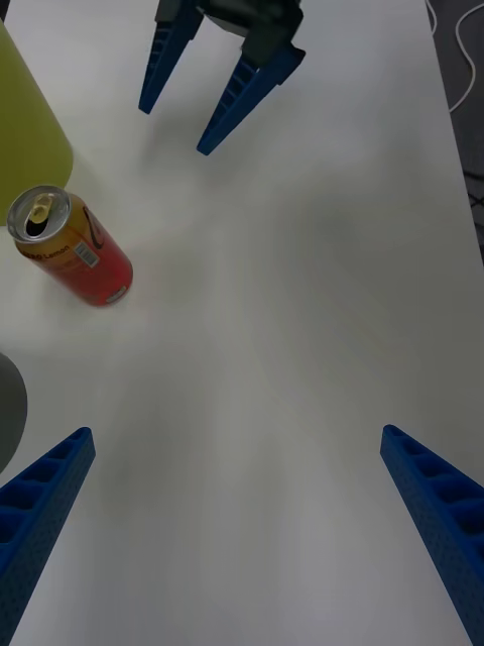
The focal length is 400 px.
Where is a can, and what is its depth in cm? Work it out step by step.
Position in the image: (68, 259)
Endpoints: (49, 274), (93, 215)
Size in pixels = √((93 - 49)² + (274 - 215)²) = 74 px
Actual size ≈ 6.3 cm
Distance from the camera = focal length · actual size / size in pixels = 400 · 6.3 / 74 = 34.1 cm
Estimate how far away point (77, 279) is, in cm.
34.8
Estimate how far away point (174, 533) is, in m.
0.33
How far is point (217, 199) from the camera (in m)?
0.43
